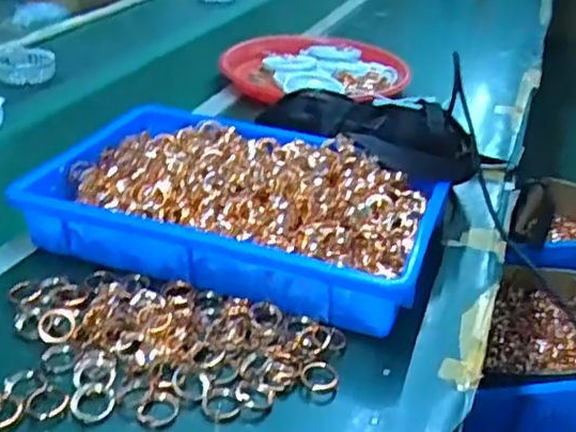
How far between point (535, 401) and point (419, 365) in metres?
0.677

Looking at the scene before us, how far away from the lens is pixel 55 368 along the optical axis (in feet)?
1.620

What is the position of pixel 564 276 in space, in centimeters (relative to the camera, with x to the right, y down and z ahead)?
(56.8, 12.4, 140.4)

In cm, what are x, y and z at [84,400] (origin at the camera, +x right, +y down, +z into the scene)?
(-14.0, 12.7, 46.9)

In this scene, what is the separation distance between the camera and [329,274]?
0.515 metres

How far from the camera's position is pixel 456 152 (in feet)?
2.222

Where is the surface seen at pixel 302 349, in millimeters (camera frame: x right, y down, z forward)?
(11, 100, 515)

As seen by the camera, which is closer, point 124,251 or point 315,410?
point 315,410

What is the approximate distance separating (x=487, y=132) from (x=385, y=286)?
720 mm

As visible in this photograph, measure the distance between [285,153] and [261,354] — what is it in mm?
243

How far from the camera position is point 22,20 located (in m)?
1.148

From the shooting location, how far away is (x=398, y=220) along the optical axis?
2.071 feet

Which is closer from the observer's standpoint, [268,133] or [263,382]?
[263,382]

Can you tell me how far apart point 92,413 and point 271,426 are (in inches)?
4.81

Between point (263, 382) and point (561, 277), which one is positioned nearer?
point (263, 382)

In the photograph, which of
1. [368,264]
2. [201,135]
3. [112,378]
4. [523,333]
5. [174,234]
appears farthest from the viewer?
[523,333]

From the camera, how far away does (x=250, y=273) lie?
0.542 metres

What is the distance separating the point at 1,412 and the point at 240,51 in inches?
25.66

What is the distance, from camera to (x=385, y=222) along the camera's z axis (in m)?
0.628

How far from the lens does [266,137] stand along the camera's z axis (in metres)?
0.708

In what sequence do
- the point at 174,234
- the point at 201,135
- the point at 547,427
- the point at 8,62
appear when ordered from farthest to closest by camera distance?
the point at 547,427
the point at 8,62
the point at 201,135
the point at 174,234

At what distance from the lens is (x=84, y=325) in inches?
20.23
